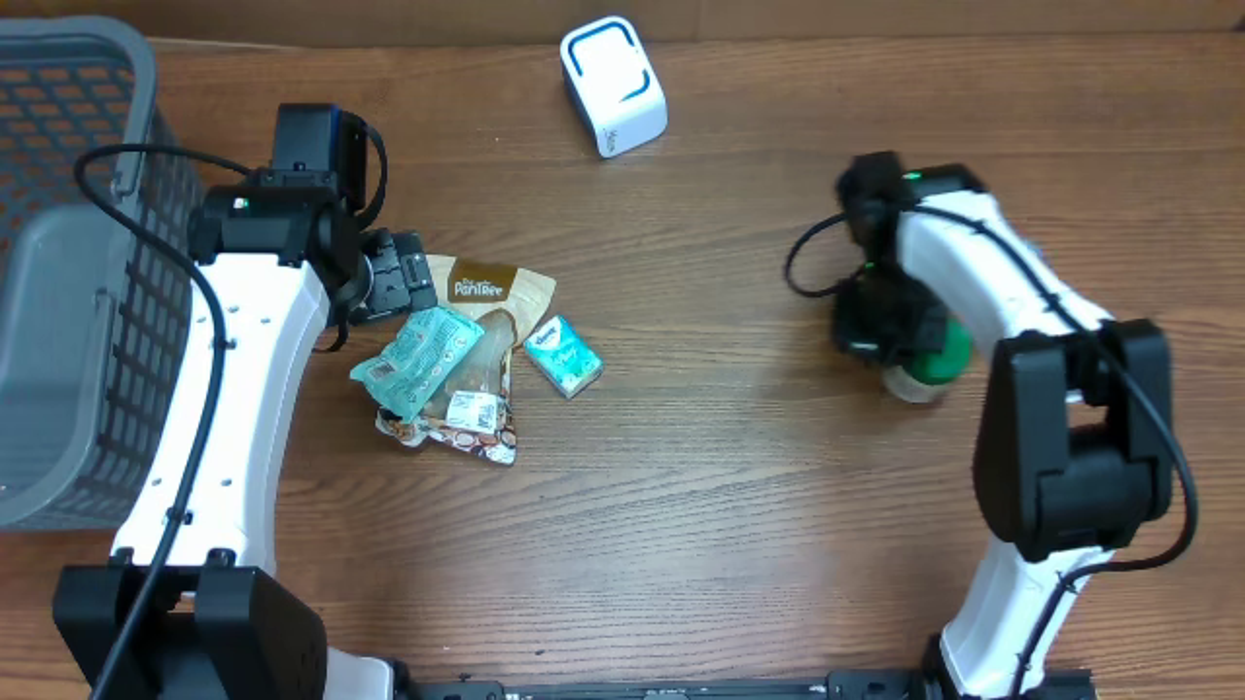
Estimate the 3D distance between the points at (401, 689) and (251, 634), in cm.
32.9
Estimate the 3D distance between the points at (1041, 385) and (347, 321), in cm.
48.8
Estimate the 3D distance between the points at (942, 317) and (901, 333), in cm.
4.8
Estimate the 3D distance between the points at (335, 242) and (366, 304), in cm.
16.8
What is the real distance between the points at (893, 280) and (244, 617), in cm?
54.3
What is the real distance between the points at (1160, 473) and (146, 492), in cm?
53.8
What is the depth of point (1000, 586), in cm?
58.8
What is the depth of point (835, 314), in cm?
83.6
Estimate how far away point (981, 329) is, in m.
0.57
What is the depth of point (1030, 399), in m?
0.49
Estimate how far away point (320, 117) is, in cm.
57.9
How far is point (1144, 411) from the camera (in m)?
0.49
